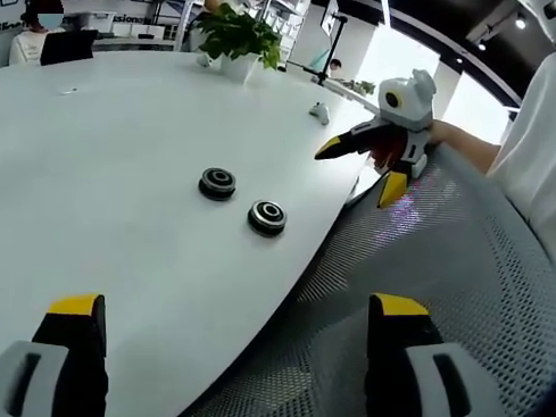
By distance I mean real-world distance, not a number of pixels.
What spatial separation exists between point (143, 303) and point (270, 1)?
435.1 cm

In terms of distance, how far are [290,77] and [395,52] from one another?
4.811 m

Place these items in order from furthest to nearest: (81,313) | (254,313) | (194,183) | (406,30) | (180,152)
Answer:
(406,30) > (180,152) > (194,183) > (254,313) > (81,313)

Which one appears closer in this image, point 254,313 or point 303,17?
point 254,313

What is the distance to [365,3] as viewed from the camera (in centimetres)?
380.0

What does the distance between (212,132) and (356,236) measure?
301mm

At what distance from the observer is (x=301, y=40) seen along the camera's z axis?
472.7cm

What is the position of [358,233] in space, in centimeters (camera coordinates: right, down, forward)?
(11.3, 3.6, 32.3)

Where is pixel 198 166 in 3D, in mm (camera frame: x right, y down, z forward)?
(-107, -57, 309)

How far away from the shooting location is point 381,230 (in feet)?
0.939

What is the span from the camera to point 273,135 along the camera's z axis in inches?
19.70

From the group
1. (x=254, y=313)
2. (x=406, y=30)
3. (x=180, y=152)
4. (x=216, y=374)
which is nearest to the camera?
(x=216, y=374)

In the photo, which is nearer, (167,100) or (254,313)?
(254,313)

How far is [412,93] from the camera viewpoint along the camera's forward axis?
0.252 meters

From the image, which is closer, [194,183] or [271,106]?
[194,183]

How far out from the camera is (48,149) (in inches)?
7.99

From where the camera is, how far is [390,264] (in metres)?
0.228

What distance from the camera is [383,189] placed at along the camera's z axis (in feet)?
0.871

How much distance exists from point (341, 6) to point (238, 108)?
6.255 m

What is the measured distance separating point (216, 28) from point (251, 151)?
26.77 inches

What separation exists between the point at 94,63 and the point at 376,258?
97.5 centimetres

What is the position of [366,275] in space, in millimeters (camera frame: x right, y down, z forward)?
(98, 73, 243)

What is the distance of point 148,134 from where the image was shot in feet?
1.053
